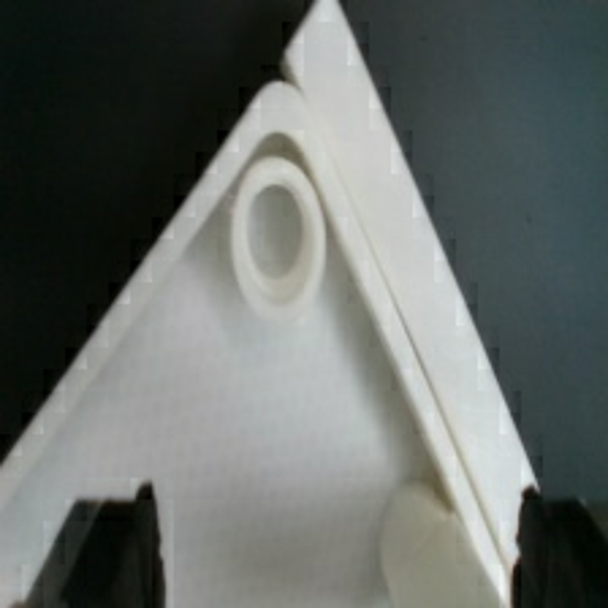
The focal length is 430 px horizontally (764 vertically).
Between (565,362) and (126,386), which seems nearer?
(126,386)

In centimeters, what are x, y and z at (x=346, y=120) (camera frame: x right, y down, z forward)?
(1.4, -3.6, 15.4)

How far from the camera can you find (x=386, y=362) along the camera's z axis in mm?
193

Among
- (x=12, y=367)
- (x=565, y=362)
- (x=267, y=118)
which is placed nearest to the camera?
(x=267, y=118)

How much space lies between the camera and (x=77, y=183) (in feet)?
0.551

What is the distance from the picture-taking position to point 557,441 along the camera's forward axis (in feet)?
0.706

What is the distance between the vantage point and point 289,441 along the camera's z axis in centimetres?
19.0

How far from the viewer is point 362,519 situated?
0.654 ft

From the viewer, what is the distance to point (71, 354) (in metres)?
0.173

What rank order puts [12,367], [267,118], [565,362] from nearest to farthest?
[267,118], [12,367], [565,362]

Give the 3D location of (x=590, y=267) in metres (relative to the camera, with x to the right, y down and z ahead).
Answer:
(0.136, -0.009, 0.208)

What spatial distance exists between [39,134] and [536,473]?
238 millimetres

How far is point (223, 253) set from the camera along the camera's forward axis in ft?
0.582

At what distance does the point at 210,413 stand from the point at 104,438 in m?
0.043

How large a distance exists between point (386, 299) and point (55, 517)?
145 millimetres

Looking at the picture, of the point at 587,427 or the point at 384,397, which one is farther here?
the point at 587,427

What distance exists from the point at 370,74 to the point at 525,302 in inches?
3.82

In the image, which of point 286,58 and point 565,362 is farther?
point 565,362

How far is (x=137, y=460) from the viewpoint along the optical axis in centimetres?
18.1

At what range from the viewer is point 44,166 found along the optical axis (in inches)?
6.52

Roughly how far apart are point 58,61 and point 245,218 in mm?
79

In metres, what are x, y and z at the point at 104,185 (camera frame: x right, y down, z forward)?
(-0.080, -0.025, 0.170)

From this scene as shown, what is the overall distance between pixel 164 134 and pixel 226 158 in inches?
1.40
